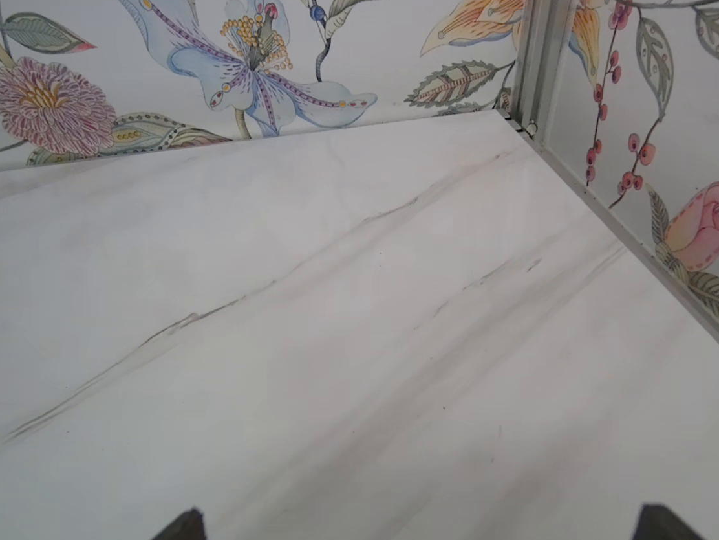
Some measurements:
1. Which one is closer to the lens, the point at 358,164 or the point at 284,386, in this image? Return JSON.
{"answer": "point at 284,386"}
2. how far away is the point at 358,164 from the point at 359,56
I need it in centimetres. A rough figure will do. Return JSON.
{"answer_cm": 11}
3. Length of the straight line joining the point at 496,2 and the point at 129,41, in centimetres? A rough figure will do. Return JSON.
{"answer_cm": 34}
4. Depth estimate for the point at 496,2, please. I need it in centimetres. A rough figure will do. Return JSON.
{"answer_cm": 43}
